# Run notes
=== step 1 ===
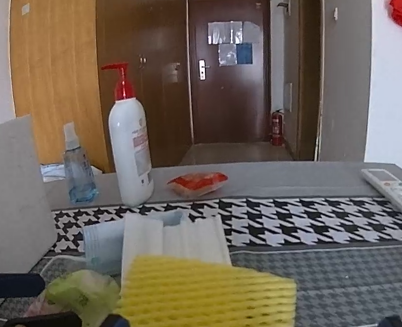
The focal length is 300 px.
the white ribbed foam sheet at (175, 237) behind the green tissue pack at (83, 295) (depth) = 4.7 centimeters.
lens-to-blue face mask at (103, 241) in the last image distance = 21.2 centimeters.
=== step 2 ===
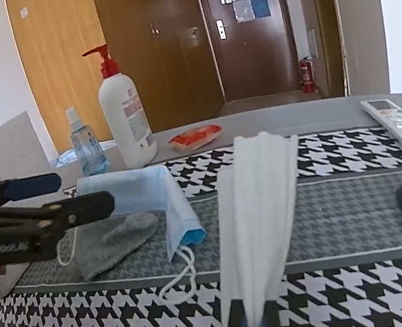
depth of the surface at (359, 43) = 142.3 centimeters.
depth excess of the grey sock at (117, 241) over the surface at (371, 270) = 10.4 centimeters.
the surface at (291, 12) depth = 328.5 centimeters.
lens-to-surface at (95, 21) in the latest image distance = 134.5 centimeters.
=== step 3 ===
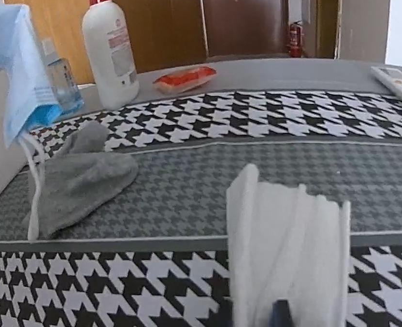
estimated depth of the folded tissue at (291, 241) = 12.7 centimeters.
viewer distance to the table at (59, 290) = 15.2 centimeters.
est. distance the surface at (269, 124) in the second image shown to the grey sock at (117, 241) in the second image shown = 29.8 centimeters.
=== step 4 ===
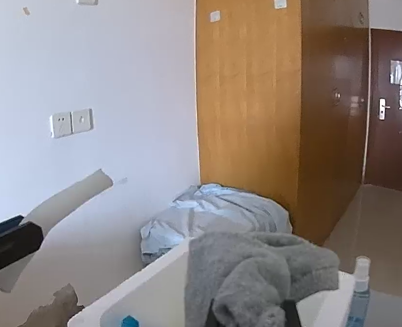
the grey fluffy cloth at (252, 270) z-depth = 10.7 centimeters.
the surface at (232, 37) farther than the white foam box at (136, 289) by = 119.4 centimeters.
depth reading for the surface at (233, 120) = 151.5 centimeters.
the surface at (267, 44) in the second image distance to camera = 354.0 centimeters.
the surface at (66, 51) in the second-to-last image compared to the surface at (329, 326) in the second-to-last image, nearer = The surface at (329, 326) in the second-to-last image.
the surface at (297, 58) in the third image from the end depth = 353.9 centimeters.
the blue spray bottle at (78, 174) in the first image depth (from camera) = 44.2 centimeters.
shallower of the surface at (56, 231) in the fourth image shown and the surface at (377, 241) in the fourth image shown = The surface at (56, 231) in the fourth image shown.
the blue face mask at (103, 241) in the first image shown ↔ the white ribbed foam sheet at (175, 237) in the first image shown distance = 5.7 centimeters.
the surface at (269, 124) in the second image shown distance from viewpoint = 45.6 centimeters.
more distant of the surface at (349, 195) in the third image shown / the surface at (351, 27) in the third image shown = The surface at (351, 27) in the third image shown.
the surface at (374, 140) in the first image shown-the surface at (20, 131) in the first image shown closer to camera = The surface at (20, 131) in the first image shown.
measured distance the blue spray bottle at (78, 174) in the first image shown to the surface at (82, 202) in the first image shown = 4.6 centimeters.
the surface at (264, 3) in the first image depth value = 340.8 centimeters.
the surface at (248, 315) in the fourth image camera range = 8.7 centimeters.
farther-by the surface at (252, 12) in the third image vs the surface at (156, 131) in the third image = 306.7 centimeters.
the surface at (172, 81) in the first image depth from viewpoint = 294.2 centimeters.
